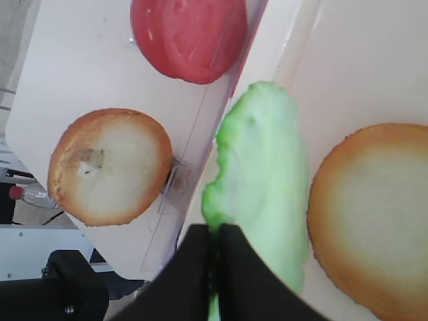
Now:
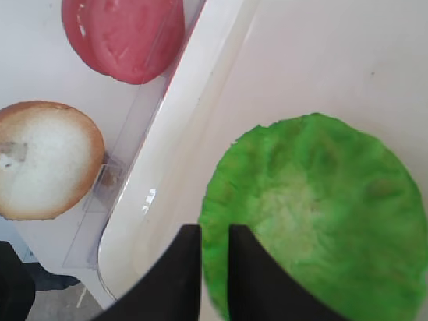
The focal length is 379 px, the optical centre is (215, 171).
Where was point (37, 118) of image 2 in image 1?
[111, 125]
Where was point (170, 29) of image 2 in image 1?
[234, 26]
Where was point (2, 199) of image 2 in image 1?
[83, 206]
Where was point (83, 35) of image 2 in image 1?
[151, 40]
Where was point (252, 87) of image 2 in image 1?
[326, 75]
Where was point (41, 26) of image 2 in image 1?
[98, 41]
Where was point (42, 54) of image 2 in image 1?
[101, 68]
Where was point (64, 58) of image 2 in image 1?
[123, 69]
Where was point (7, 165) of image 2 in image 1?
[86, 172]
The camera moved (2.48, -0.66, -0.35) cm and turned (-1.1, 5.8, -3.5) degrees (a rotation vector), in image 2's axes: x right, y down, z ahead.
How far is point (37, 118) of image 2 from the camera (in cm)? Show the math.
In image 1: (111, 125)
Lens distortion: small
Corrected for the turn = (111, 125) rotated by (1.1, -5.8, 3.5) degrees = (71, 108)
Parallax in x = 71 - 37 = 34 px
Pixels from centre = 71 - 215 = -144 px
Depth = (focal length × move right - pixels from centre × move ahead) / parallax = (379 × 2.48 - (-144) × (-0.35)) / 34 = (939.92 - 50.4) / 34 = 889.52 / 34 = 26.2 cm
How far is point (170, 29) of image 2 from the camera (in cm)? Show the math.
In image 1: (234, 26)
Lens distortion: small
Corrected for the turn = (234, 26) rotated by (1.1, -5.8, 3.5) degrees = (205, 18)
Parallax in x = 205 - 170 = 35 px
Pixels from centre = 205 - 215 = -10 px
Depth = (focal length × move right - pixels from centre × move ahead) / parallax = (379 × 2.48 - (-10) × (-0.35)) / 35 = (939.92 - 3.5) / 35 = 936.42 / 35 = 26.8 cm
